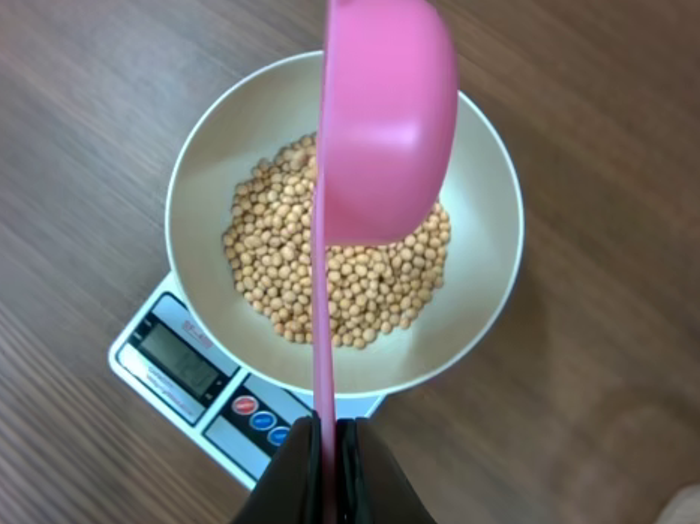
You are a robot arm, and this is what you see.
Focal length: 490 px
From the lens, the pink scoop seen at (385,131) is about 11.0 cm away.
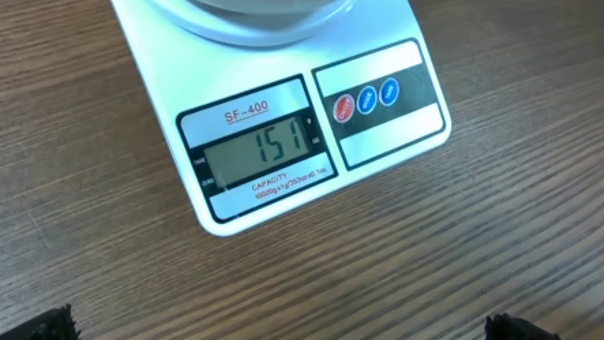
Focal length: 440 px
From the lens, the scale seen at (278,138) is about 22.0 cm away.
